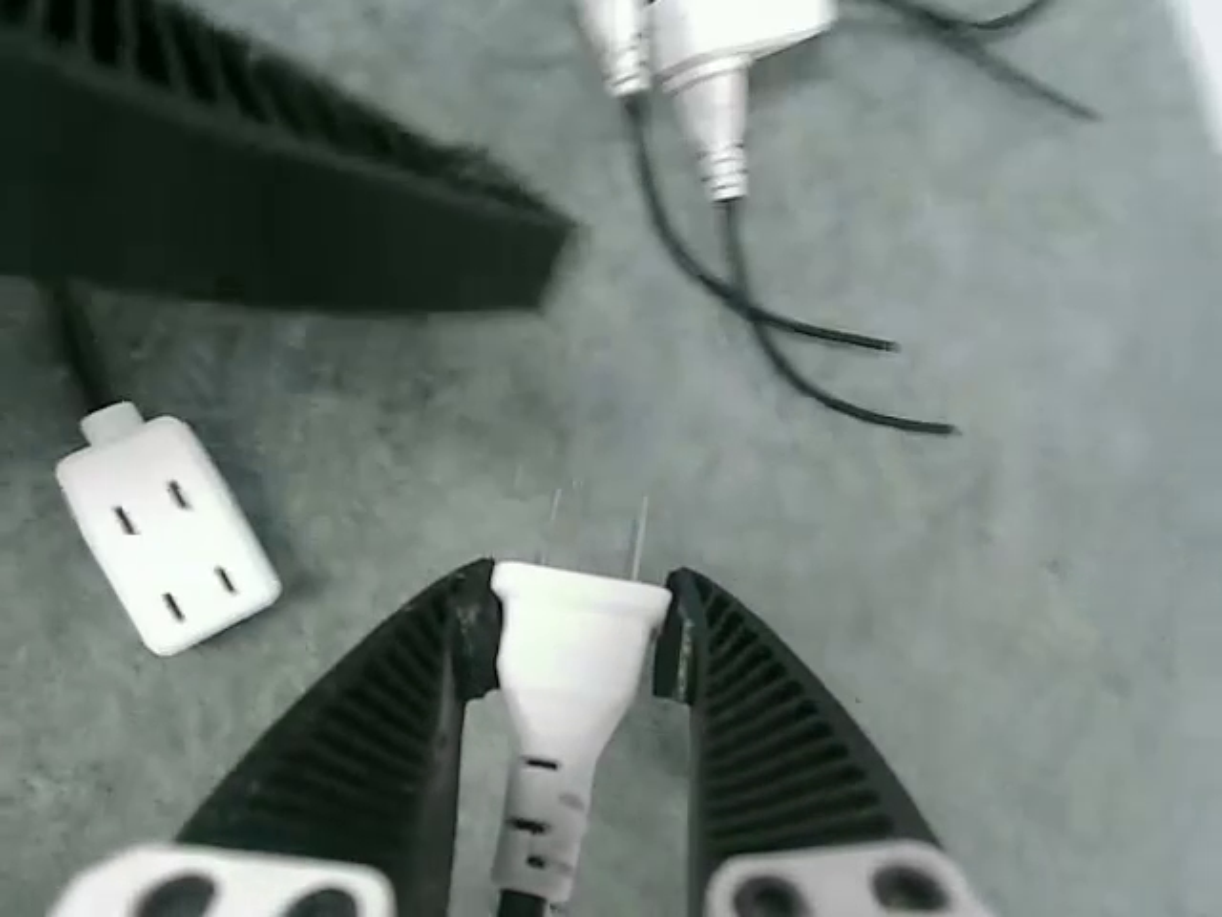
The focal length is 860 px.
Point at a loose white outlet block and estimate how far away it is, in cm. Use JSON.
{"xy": [163, 533], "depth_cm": 20.0}
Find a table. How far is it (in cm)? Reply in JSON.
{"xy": [993, 574], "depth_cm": 31.0}
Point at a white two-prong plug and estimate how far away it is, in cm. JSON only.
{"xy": [569, 660], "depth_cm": 11.9}
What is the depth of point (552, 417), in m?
0.25
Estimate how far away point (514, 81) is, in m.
0.25
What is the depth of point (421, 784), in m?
0.09
